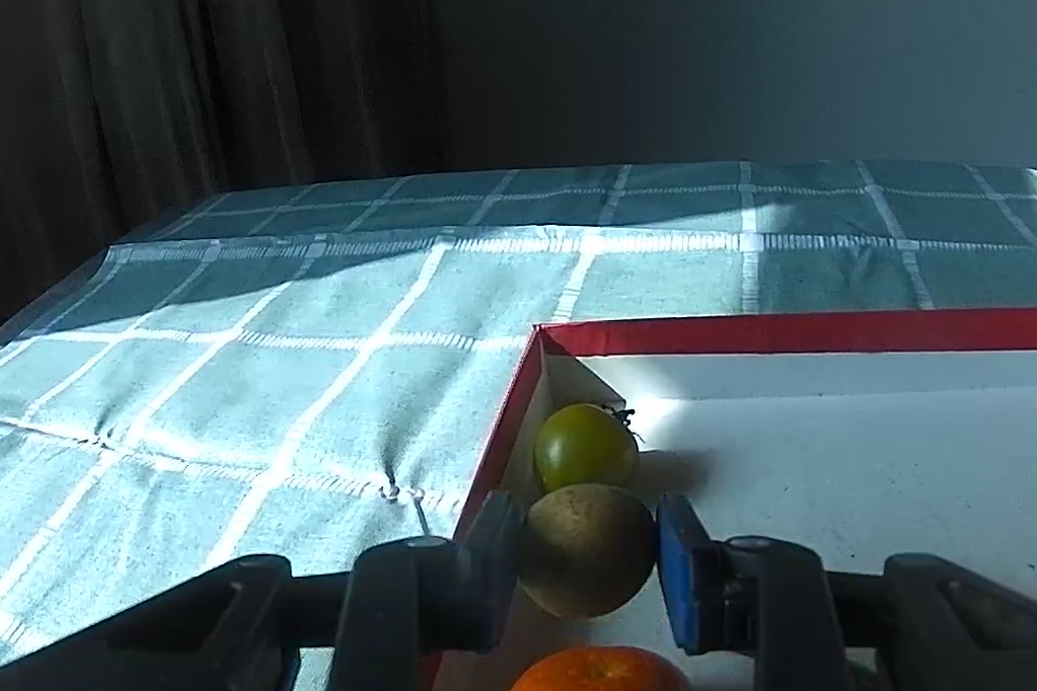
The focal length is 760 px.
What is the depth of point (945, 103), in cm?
96.3
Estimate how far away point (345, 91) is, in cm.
109.7
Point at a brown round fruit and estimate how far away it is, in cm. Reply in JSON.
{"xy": [591, 535], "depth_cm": 13.3}
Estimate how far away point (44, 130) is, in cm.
68.4
